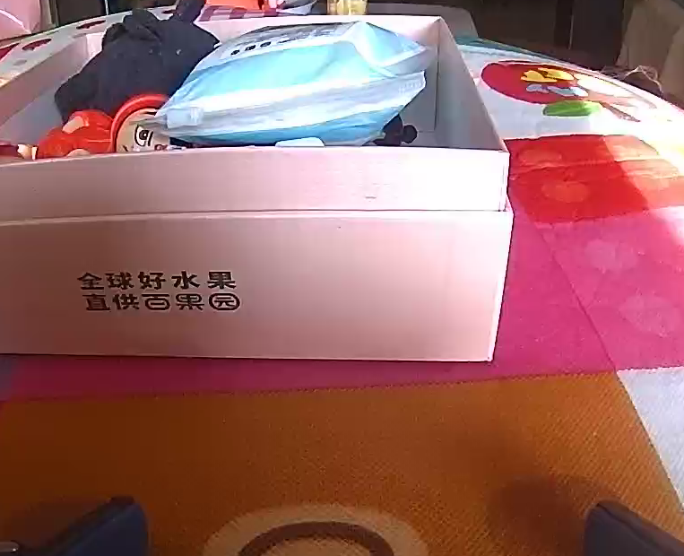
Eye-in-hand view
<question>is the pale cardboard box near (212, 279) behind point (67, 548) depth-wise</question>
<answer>Yes</answer>
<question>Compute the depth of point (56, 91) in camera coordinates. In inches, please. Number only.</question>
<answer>11.4</answer>
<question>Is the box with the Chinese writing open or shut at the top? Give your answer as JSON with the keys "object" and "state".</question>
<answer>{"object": "box with Chinese writing", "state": "open"}</answer>
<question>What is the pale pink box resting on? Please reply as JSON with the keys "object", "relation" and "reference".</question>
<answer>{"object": "pale pink box", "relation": "on", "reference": "colourful patterned cloth"}</answer>
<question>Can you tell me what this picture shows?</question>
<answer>A pale pink box with Chinese writing on its front sits on a brightly patterned cloth, holding a blue and white packet, a dark bundle and some red items, with the dark tips of a gripper at the bottom edge.</answer>
